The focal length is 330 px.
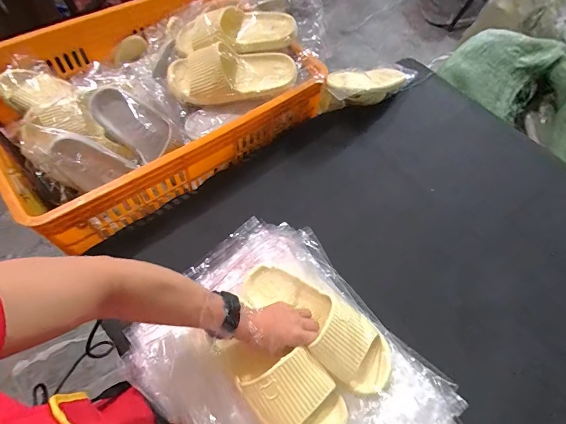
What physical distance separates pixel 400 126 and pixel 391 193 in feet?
0.579

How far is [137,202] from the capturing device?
0.635 metres

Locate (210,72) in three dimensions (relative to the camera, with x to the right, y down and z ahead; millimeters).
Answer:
(-144, -279, 655)

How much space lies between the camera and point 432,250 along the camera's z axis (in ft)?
2.308

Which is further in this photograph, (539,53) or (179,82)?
(539,53)

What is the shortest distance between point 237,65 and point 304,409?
24.01 inches

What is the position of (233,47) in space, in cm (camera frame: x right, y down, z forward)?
(-9.8, -32.9, 65.9)

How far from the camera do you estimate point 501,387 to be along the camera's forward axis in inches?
23.66

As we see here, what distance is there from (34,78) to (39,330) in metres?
0.696

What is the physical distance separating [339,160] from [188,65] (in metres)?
0.378

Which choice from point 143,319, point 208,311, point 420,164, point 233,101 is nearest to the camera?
point 143,319

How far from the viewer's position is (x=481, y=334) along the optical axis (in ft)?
2.111

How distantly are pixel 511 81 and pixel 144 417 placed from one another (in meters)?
1.302

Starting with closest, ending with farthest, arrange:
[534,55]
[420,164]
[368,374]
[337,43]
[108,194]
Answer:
[368,374] → [108,194] → [420,164] → [534,55] → [337,43]

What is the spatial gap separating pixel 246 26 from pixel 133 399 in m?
0.680

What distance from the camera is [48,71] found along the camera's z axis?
0.765 m

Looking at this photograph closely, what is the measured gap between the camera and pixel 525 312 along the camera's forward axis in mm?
634

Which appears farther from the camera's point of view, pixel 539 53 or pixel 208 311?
pixel 539 53

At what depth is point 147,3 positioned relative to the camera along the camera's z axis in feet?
2.611

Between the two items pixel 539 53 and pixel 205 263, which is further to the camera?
pixel 539 53

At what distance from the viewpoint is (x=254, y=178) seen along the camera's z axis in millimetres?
677

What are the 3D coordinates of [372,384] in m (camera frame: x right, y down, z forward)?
(0.133, 0.257, 0.487)

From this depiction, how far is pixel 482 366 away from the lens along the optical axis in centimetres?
62.4
